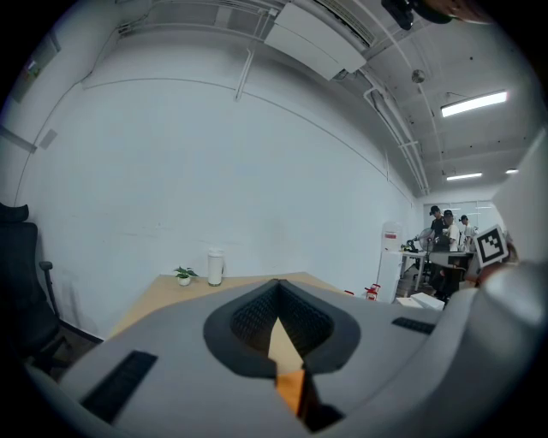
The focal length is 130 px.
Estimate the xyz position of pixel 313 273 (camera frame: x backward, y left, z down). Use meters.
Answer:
(-1.027, -0.318, 0.466)

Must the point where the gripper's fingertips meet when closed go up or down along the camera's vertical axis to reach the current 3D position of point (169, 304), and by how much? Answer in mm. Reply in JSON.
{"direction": "down", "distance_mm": 276}

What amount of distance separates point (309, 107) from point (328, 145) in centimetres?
47.0

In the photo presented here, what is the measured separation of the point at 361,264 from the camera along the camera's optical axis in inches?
54.97

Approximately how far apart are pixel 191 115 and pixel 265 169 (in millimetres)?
643

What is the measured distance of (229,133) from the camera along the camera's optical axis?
743 mm

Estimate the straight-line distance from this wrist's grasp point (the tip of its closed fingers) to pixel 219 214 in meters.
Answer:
0.70

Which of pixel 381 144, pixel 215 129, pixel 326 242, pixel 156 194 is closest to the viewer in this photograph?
pixel 156 194

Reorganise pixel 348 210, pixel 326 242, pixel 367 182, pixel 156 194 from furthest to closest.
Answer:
pixel 367 182 → pixel 348 210 → pixel 326 242 → pixel 156 194

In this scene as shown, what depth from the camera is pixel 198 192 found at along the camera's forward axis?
66.9 centimetres

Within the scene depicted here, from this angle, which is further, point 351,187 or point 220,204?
point 351,187

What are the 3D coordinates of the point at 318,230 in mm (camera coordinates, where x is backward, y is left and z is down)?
(-1054, -351, 101)

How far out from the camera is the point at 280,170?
2.972 ft

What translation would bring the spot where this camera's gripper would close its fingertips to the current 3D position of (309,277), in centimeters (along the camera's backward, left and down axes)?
(-74.1, -22.6, 36.4)

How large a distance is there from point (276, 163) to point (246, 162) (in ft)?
0.72

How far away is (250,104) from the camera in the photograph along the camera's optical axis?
2.648 feet

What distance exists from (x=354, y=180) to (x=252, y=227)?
1286 millimetres

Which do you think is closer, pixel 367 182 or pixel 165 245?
pixel 165 245

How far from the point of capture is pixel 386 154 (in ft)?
6.68

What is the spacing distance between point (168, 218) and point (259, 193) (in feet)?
1.84

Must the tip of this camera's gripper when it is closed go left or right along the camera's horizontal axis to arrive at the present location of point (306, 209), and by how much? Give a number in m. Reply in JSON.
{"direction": "right", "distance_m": 0.227}

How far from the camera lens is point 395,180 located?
2153 mm

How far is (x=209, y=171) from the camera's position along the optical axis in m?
0.69

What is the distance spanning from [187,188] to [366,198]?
186.7 centimetres

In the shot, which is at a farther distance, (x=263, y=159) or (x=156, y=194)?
(x=263, y=159)

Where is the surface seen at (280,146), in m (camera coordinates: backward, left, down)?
(-0.913, -0.032, -0.550)

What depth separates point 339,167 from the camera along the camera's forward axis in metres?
1.22
